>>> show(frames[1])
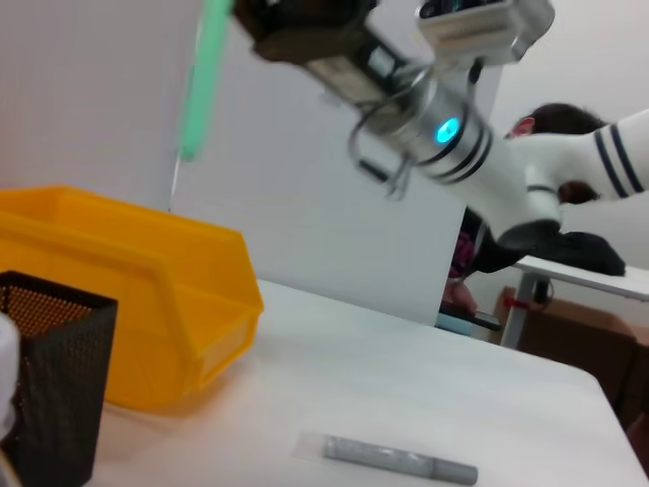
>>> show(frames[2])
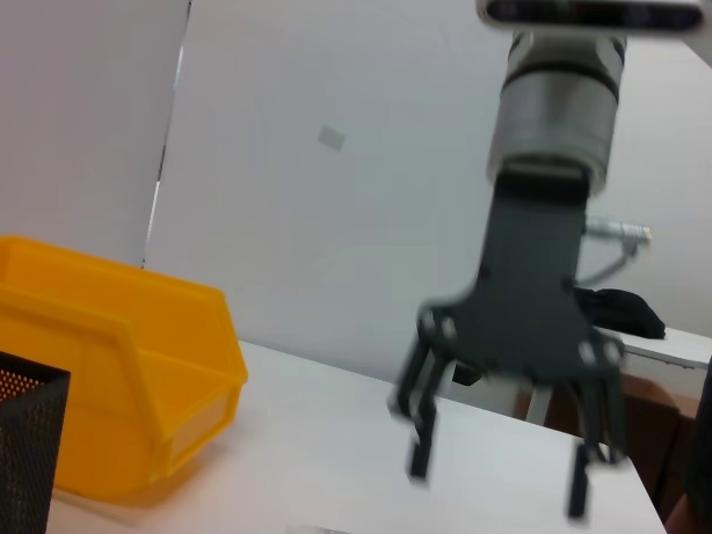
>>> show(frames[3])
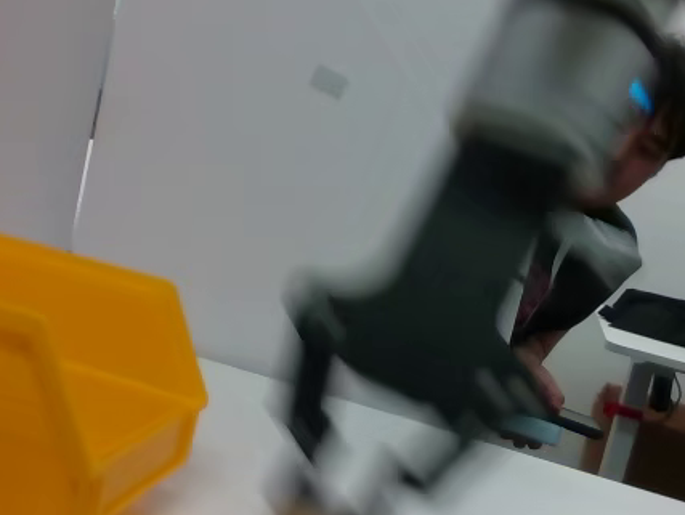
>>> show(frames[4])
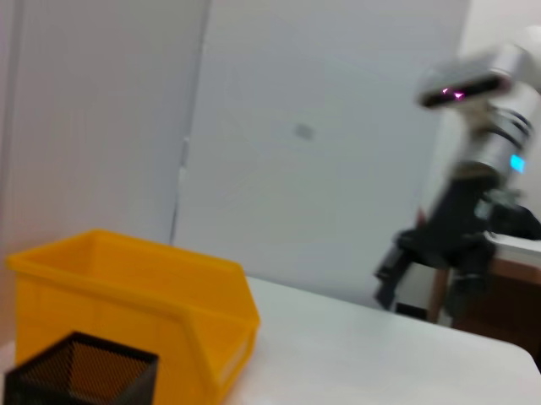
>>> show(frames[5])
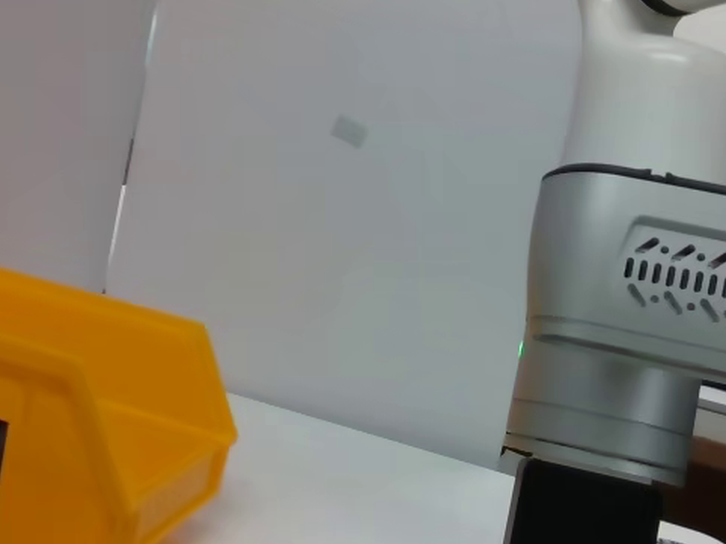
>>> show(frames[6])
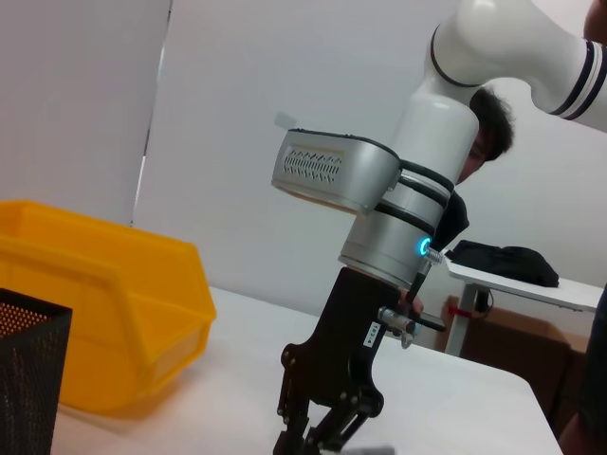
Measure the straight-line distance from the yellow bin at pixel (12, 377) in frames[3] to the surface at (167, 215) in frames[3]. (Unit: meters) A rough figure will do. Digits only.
0.46

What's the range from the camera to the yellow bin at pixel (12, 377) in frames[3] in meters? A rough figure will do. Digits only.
0.42

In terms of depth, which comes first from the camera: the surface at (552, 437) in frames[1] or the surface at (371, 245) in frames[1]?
surface at (552, 437) in frames[1]

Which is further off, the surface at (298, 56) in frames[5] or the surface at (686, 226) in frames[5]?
surface at (298, 56) in frames[5]

